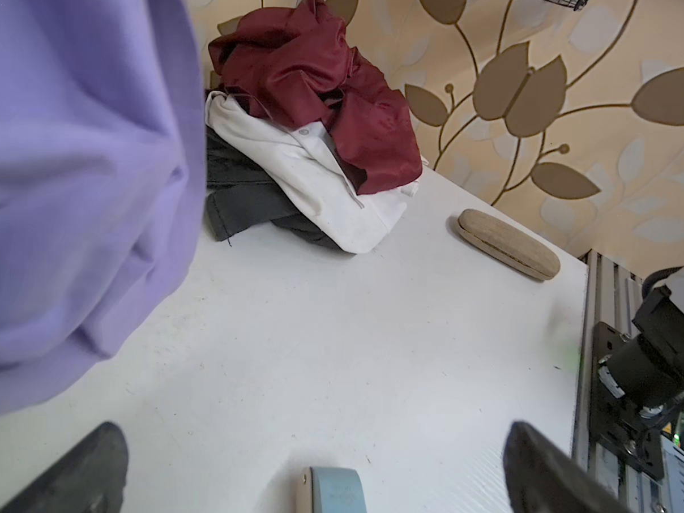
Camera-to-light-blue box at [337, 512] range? around 25.3 centimeters
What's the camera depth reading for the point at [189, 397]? around 31.6 centimeters
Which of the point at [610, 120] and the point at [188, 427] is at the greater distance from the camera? the point at [610, 120]
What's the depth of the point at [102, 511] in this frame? around 8.4 centimeters
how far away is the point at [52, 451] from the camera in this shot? around 26.1 centimeters
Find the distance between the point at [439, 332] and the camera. around 46.0 centimeters
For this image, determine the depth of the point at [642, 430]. around 44.6 centimeters
